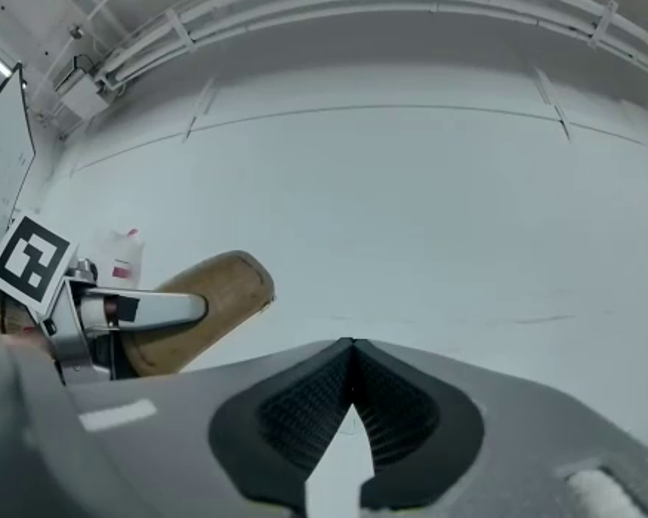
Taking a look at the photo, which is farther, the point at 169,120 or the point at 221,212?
the point at 169,120

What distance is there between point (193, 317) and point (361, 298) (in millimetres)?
698

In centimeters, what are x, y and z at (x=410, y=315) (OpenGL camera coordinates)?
(31.2, -21.5, -77.7)

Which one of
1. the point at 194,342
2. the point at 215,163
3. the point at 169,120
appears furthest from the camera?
the point at 169,120

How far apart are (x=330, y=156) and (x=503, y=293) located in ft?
3.132

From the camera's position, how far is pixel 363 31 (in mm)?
1175

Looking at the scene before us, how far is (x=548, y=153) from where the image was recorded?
69.8 cm

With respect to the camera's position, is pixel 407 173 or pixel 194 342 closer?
pixel 194 342

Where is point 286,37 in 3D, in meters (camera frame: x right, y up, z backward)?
(-0.383, 1.823, -1.363)

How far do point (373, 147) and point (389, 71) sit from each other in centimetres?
62.5

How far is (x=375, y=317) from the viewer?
2.663ft

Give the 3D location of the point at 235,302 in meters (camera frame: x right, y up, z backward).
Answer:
(-0.090, -0.045, -0.226)

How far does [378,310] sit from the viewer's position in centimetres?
81.4

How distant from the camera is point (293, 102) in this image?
1.122 metres

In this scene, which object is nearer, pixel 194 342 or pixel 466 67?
pixel 194 342

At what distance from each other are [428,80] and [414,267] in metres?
1.095

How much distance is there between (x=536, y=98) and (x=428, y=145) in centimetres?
87.7

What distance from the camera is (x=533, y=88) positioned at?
2.551 feet

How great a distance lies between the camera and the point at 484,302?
0.705m

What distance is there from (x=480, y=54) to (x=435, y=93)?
2.142 ft

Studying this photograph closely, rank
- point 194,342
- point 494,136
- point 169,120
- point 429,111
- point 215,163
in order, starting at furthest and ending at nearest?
1. point 169,120
2. point 215,163
3. point 429,111
4. point 494,136
5. point 194,342

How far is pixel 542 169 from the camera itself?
0.702 m

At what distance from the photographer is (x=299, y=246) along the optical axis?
94.4 centimetres
